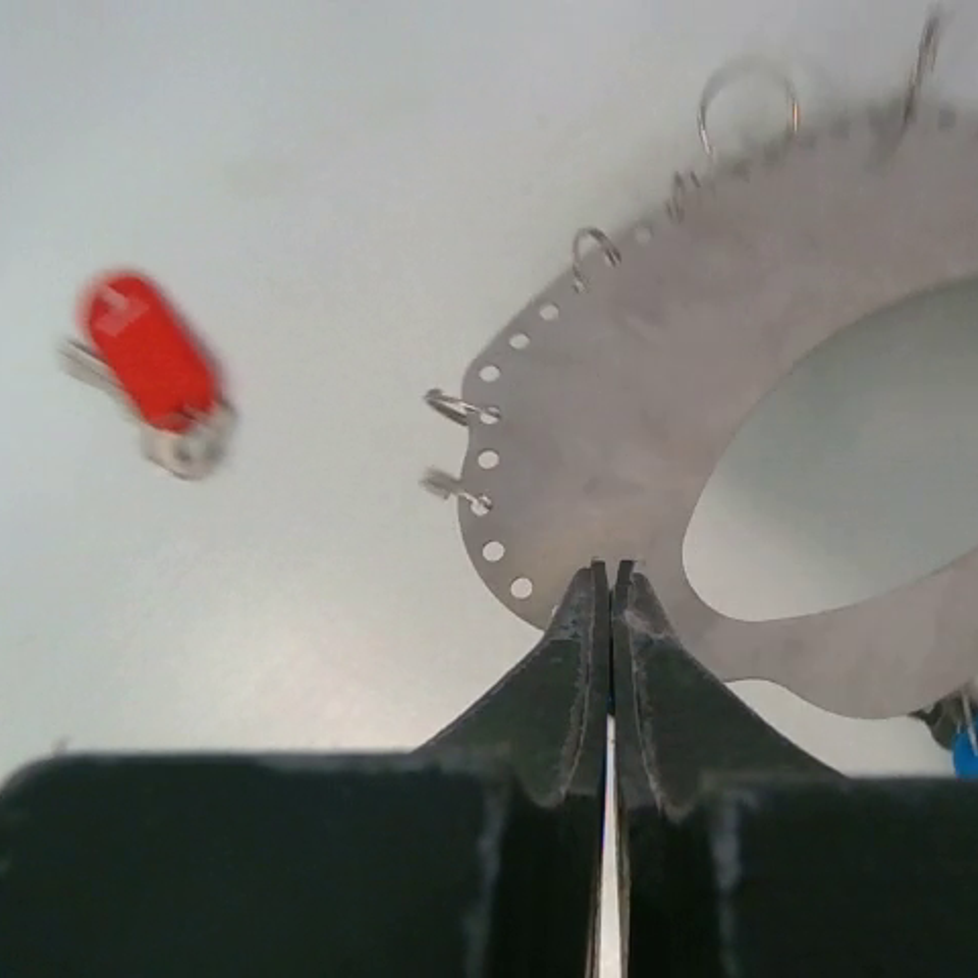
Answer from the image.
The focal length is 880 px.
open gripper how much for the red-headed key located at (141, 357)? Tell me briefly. 1.0 in or so.
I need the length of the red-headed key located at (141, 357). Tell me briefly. Around 2.3 in, longest side.
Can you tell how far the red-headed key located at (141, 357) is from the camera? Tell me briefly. Maybe 9.2 in.
